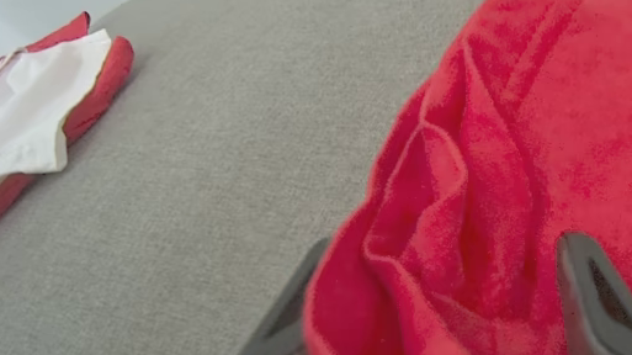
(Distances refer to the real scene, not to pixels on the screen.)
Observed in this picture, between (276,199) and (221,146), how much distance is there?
64 millimetres

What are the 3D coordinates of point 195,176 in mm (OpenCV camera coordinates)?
(-52, 0, 293)

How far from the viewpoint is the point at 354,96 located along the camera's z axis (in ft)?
0.866

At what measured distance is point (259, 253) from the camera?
9.00 inches

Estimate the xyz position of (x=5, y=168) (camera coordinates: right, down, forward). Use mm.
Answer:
(-165, -3, 380)

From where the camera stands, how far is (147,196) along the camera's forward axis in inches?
12.17

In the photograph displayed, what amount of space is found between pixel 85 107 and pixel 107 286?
160mm

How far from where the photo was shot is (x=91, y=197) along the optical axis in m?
0.343

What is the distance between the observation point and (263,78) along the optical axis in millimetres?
325

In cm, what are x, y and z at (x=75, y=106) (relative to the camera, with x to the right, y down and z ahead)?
(-13.5, -4.0, 40.1)

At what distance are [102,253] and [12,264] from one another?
0.258 feet

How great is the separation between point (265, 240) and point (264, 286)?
2.1 cm

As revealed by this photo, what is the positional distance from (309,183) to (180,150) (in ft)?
0.335

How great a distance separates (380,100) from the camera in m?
0.251

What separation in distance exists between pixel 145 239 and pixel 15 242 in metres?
0.118

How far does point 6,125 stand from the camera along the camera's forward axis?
40.2cm

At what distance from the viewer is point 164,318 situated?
23.9 cm

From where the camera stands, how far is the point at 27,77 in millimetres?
434
